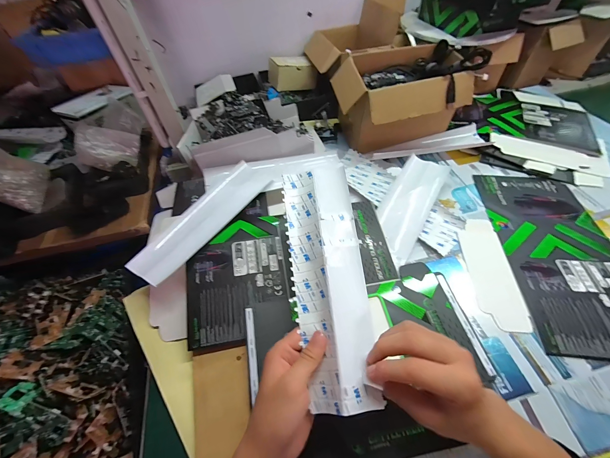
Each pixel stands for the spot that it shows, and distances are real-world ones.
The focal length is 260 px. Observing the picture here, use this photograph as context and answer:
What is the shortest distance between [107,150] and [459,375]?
77.6 cm

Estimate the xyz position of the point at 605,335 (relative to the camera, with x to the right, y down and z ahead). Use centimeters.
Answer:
(41.5, 14.8, 36.6)

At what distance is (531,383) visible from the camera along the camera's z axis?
34.0 centimetres

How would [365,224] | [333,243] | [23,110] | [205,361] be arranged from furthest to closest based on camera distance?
1. [23,110]
2. [365,224]
3. [205,361]
4. [333,243]

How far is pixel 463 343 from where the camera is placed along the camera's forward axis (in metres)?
0.365

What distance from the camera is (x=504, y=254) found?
0.449m

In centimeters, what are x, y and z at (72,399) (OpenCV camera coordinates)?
(-37.3, 27.4, 42.5)

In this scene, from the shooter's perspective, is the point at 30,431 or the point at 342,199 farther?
the point at 30,431

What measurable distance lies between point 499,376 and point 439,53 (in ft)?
2.146

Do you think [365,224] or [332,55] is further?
[332,55]

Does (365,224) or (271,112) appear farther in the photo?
(271,112)

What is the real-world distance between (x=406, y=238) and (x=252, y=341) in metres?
0.308

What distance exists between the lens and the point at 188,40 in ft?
2.390

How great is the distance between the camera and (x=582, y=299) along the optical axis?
0.395 metres

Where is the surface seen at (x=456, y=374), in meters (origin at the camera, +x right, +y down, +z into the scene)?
(0.127, 0.122, 0.222)

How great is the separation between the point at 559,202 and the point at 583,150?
21.1 centimetres

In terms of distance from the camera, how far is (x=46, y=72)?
2.769 ft

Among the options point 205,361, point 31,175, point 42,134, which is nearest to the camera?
point 205,361

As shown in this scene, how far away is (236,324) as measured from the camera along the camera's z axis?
0.395m

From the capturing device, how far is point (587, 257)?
440 millimetres

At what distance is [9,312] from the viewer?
54.4cm

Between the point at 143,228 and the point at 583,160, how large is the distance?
972 mm

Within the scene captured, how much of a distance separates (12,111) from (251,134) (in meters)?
0.823
